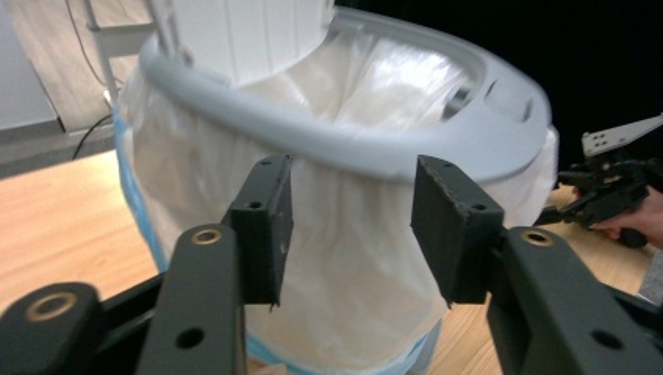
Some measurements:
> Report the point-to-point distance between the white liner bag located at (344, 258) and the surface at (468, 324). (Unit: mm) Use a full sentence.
The distance from the white liner bag located at (344, 258) to the surface at (468, 324) is 265 mm.
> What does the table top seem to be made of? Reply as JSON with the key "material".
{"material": "wood"}
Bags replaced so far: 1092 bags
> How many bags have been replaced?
1092 bags
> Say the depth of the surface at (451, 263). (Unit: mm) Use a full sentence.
From the lens, the surface at (451, 263) is about 82 mm away.
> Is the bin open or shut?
The bin is open, with its lid raised.
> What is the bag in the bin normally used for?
It lines the bin so rubbish can be collected and removed cleanly.
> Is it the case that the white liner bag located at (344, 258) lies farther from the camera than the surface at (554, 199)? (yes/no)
no
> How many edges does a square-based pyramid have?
Eight edges
